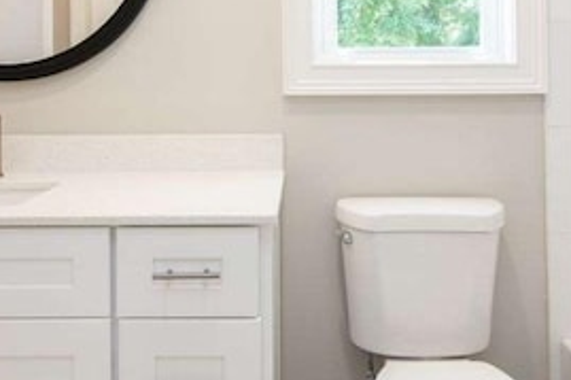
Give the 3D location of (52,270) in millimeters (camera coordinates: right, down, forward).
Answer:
(-445, 147, 1350)

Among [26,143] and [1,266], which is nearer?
[1,266]

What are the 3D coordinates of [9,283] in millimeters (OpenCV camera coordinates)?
(-525, 171, 1353)

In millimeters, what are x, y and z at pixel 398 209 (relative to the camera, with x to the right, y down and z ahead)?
(281, 41, 1741)

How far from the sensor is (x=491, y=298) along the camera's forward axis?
1.78 meters

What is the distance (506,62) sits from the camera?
1.82 metres

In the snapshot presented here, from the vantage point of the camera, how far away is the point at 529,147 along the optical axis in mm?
1873

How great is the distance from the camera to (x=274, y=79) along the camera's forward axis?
183 cm

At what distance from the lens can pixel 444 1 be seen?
1928 mm

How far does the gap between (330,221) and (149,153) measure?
1.70ft

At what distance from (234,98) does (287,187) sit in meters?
0.28

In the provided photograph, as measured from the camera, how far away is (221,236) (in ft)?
4.41

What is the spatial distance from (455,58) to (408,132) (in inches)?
10.7

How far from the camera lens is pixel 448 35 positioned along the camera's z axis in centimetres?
195

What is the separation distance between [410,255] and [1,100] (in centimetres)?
115

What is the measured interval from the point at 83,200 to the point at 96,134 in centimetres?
42

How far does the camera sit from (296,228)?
1899 millimetres

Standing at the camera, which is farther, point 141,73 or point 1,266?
point 141,73

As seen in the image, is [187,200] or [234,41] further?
[234,41]

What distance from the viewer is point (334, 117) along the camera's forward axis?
1854 millimetres

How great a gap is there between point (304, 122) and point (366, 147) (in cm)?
18
